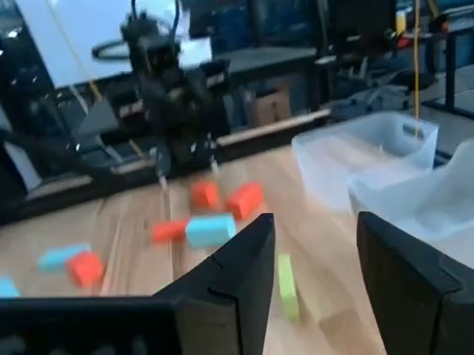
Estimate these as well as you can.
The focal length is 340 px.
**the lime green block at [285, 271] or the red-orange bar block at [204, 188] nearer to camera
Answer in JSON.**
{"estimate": "lime green block"}

